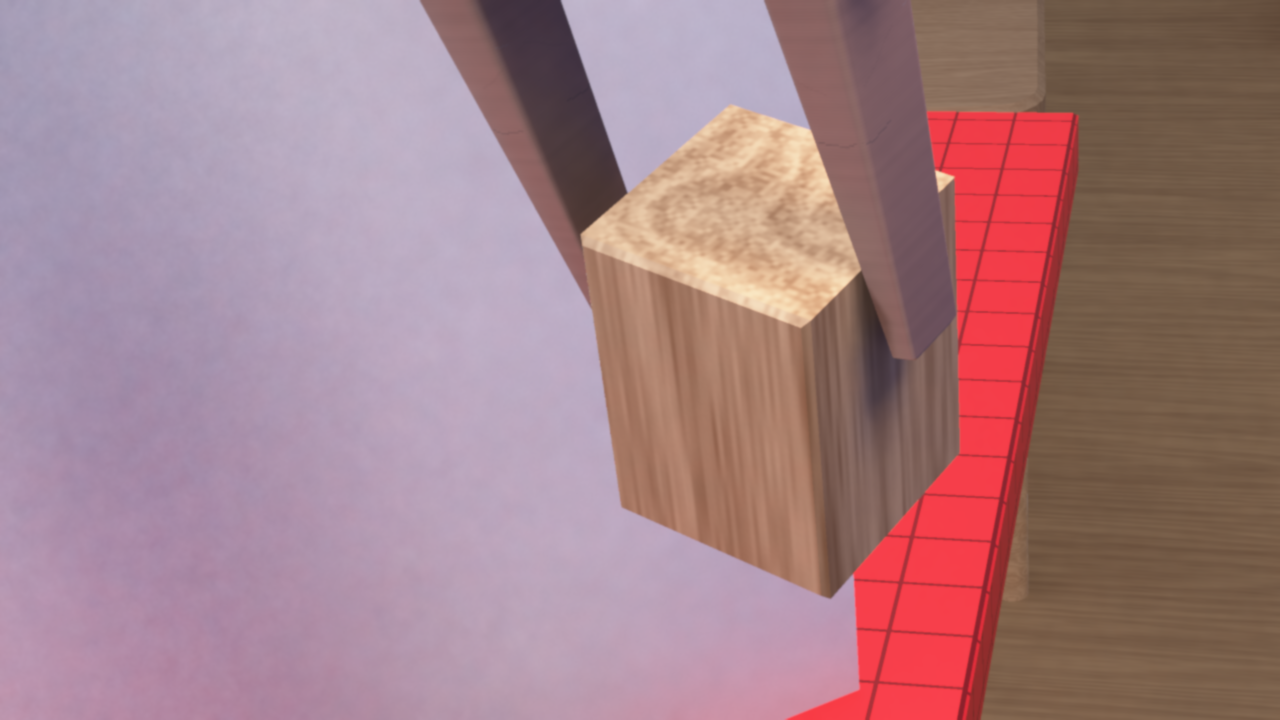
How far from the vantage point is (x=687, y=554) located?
0.60m

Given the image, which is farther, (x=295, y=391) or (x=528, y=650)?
(x=528, y=650)

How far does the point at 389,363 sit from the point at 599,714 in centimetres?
12.6

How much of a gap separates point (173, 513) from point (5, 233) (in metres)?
0.08

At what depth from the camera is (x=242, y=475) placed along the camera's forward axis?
0.53 m

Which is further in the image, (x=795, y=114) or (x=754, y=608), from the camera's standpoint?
(x=754, y=608)

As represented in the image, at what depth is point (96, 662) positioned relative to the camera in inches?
21.10

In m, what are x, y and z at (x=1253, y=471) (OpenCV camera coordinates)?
(0.565, 0.103, 2.153)

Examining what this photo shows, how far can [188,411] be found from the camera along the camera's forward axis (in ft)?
1.71

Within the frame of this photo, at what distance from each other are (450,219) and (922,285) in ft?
0.64

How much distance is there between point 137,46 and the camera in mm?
482

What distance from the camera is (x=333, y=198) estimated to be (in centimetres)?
51.7

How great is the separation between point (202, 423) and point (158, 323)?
0.03m

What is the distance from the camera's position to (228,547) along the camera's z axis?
0.54m

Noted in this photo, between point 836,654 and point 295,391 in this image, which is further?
point 836,654

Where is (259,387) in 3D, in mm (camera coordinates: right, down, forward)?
(-86, 6, 527)

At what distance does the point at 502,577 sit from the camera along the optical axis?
0.58 meters
